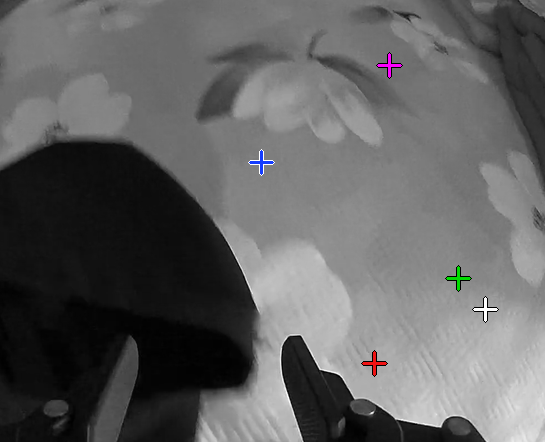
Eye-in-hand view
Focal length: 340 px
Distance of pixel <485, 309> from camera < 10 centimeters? no
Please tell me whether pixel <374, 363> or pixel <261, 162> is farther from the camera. pixel <261, 162>
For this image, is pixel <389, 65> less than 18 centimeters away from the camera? no
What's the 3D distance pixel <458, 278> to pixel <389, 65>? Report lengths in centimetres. 32.3 centimeters
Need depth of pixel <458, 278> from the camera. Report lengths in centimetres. 29.1 centimeters
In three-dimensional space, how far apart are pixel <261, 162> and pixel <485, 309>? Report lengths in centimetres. 26.4 centimeters
